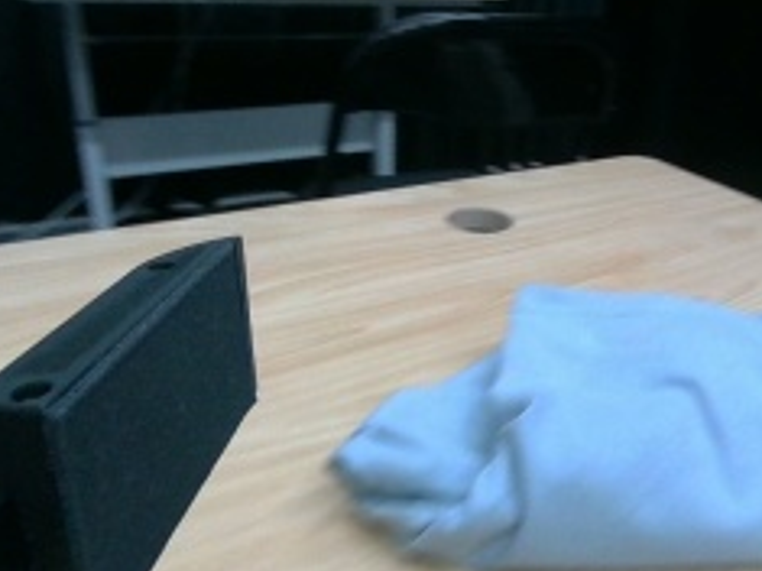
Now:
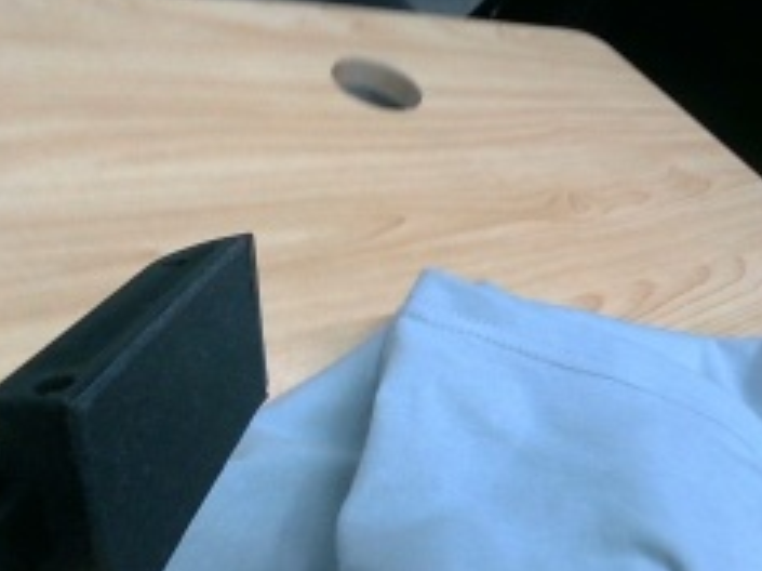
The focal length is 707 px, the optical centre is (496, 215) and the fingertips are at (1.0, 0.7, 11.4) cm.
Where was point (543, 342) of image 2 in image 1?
[610, 308]
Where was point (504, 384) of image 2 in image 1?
[581, 333]
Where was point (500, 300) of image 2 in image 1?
[580, 293]
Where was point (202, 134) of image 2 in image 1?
[372, 267]
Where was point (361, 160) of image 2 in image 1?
[478, 263]
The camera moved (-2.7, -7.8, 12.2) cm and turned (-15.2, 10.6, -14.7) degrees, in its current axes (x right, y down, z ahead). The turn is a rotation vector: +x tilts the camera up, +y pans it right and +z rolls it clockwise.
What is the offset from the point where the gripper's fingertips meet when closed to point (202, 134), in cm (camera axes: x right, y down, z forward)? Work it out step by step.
Match in image 1: (372, 267)
Lens distortion: small
With the camera's turn undone = (372, 267) rotated by (15.2, -10.6, 14.7) degrees = (242, 23)
Parallax in y = 23 - 134 = -111 px
Pixels from centre = 23 - 215 = -192 px
Depth = (focal length * move down - pixels from centre * move ahead) / parallax = (707 * (-7.8) - (-192) * 12.2) / (-111) = (-5514.6 - (-2342.4)) / (-111) = -3172.2 / (-111) = 28.6 cm
Right of the camera = (x - centre x) * depth / focal length = (202 - 496) * 28.6 / 707 = -11.9 cm
Down from the camera = (y - centre y) * depth / focal length = (134 - 215) * 28.6 / 707 = -3.3 cm
From the fingertips = (right, down, depth) - fingertips = (-11.9, -3.3, 28.6) - (1.0, 0.7, 11.4) = (-12.9, -4.0, 17.2) cm
Would closing now pinch that exact spot? no
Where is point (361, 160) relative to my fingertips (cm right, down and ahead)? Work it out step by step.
Match in image 1: (478, 263)
Lens distortion: small
With the camera's turn undone = (478, 263) rotated by (15.2, -10.6, 14.7) degrees = (357, 50)
Parallax in y = 50 - 160 = -110 px
Pixels from centre = 50 - 215 = -165 px
Depth = (focal length * move down - pixels from centre * move ahead) / parallax = (707 * (-7.8) - (-165) * 12.2) / (-110) = (-5514.6 - (-2013)) / (-110) = -3501.6 / (-110) = 31.8 cm
Right of the camera = (x - centre x) * depth / focal length = (361 - 496) * 31.8 / 707 = -6.1 cm
Down from the camera = (y - centre y) * depth / focal length = (160 - 215) * 31.8 / 707 = -2.5 cm
From the fingertips = (right, down, depth) - fingertips = (-6.1, -2.5, 31.8) - (1.0, 0.7, 11.4) = (-7.1, -3.2, 20.4) cm
Would closing now pinch that exact spot? no
